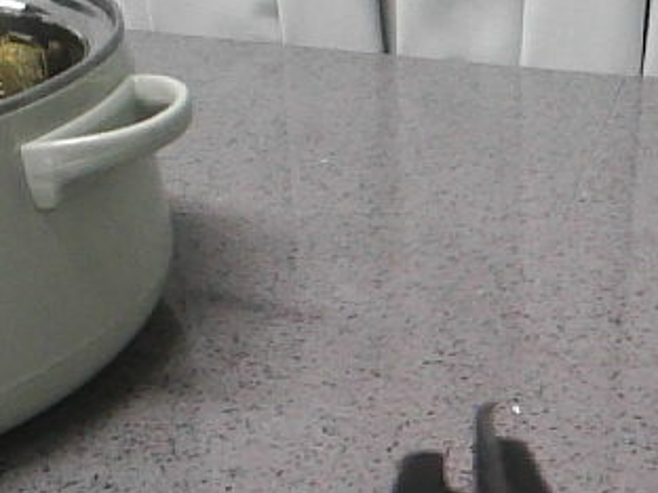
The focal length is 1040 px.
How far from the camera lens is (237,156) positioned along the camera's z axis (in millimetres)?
651

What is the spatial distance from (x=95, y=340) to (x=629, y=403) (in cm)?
21.2

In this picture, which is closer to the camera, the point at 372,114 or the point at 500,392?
the point at 500,392

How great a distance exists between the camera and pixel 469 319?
475mm

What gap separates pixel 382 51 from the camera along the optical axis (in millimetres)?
818

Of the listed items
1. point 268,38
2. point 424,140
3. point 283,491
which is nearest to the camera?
point 283,491

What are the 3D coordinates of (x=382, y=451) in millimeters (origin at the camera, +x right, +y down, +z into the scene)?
(21, 79, 398)

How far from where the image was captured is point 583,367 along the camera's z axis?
0.436m

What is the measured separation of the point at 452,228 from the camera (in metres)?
0.554

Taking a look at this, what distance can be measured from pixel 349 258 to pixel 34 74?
6.74 inches

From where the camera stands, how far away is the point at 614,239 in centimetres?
53.2

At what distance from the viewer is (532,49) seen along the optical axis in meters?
0.768

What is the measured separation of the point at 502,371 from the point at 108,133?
0.188m

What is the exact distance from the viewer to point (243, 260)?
1.765 feet

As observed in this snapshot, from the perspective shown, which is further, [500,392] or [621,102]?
[621,102]

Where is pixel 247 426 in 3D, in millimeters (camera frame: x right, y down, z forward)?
(-32, 71, 419)

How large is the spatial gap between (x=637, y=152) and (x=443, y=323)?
225 millimetres

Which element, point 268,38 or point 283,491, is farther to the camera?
point 268,38

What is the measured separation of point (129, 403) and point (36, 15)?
0.184 meters

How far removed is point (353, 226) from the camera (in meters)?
0.564

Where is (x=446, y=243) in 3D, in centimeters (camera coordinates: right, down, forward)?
(6.1, -0.2, 54.1)

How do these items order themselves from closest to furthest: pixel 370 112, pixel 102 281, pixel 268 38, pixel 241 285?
pixel 102 281 → pixel 241 285 → pixel 370 112 → pixel 268 38

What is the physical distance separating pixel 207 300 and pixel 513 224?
168mm
